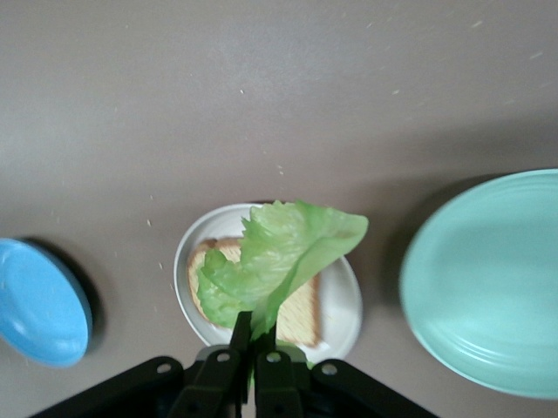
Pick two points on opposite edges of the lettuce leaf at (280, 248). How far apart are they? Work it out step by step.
Real size ≈ 7.2 cm
Endpoints: (209, 318), (323, 207)
Apparent size = sqrt((323 - 209)^2 + (318 - 207)^2) = 159 px
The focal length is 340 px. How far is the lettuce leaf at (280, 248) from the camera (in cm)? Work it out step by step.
Depth = focal length * real size / apparent size = 340 * 7.2 / 159 = 15.4 cm
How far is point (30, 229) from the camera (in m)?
0.45
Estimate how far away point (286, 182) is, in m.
0.32
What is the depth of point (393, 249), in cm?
30.9
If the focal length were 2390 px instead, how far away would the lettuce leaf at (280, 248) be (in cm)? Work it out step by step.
Depth = focal length * real size / apparent size = 2390 * 7.2 / 159 = 108.2 cm
